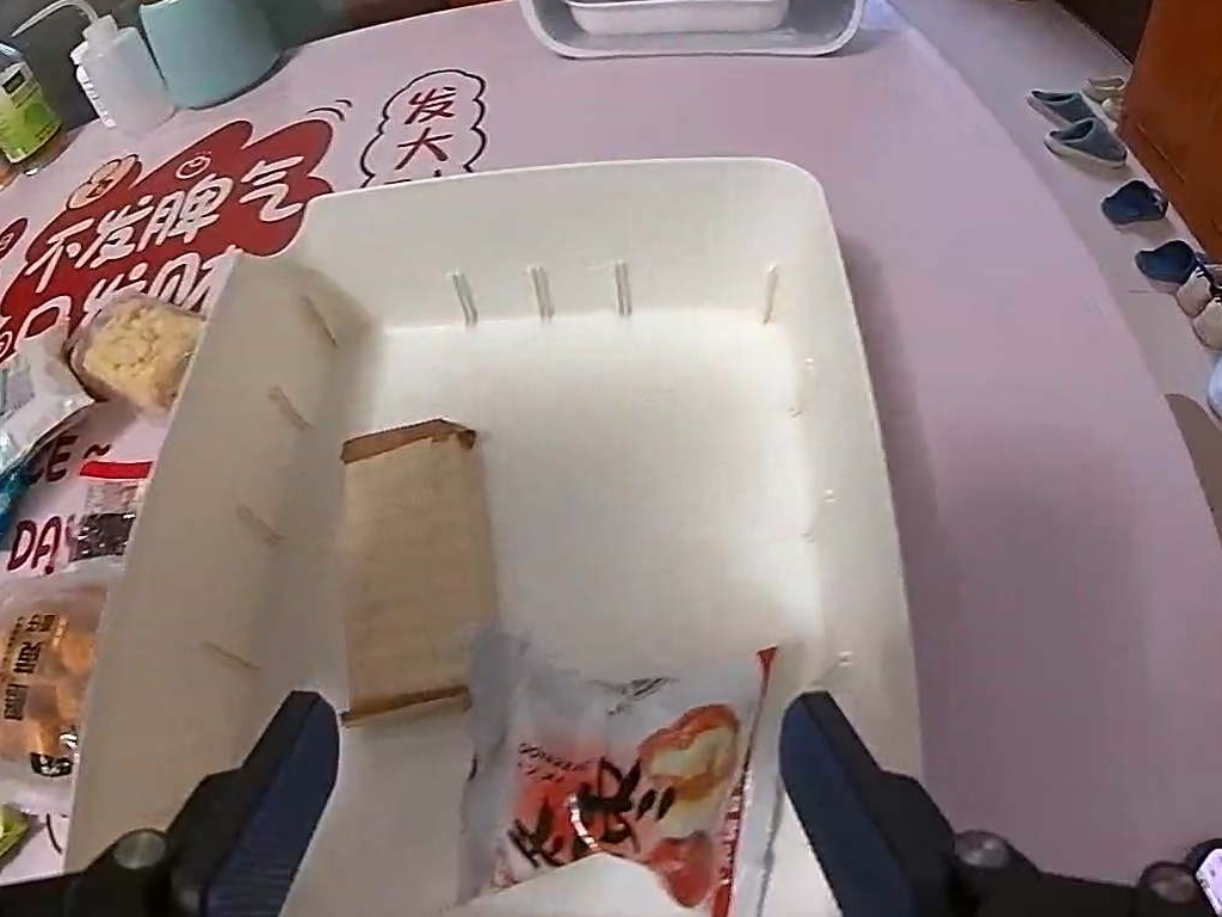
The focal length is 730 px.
Could you tell me the width of the brown paper packet in millimetres? -> 62
Which is closer to the camera if you compare the brown paper packet and the white bin? -> white bin
